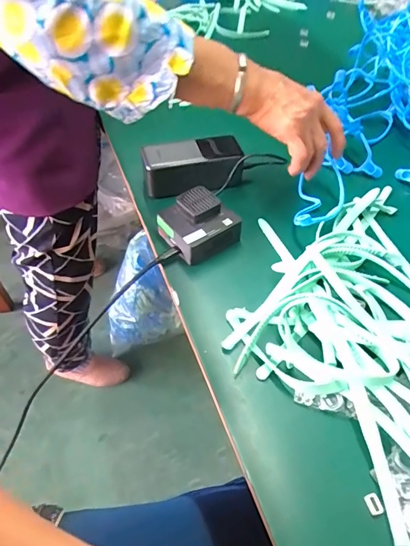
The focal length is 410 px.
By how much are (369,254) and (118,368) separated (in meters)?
0.858

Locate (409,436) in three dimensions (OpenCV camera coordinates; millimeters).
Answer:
(172, 138, 342)

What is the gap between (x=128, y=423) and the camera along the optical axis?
1.079m

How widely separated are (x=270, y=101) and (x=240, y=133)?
0.108 m

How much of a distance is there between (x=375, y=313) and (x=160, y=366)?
2.758ft

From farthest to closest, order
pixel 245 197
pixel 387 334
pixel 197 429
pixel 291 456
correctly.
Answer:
pixel 197 429
pixel 245 197
pixel 387 334
pixel 291 456

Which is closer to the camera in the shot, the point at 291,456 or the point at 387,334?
the point at 291,456

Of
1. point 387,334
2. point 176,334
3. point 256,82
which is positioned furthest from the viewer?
point 176,334

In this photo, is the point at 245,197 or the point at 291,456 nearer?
the point at 291,456

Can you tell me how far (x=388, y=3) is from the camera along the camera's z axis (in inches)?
41.49

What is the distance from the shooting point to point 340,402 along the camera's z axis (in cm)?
36.4

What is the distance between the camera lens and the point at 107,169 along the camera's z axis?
181.1 cm

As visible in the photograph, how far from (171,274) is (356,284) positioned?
0.205m

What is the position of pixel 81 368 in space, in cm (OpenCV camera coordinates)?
(-33.8, 26.1, 111.2)

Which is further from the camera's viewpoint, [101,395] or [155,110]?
[101,395]

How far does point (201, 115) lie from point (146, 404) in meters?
0.837

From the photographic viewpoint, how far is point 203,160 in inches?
20.49

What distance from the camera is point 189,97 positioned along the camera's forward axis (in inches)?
16.83

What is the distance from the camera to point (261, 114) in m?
0.470

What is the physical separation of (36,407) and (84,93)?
890 millimetres

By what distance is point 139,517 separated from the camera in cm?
47.5

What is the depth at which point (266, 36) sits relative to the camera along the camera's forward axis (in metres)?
0.897

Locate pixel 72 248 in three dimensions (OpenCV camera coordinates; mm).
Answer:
(-241, -45, 740)
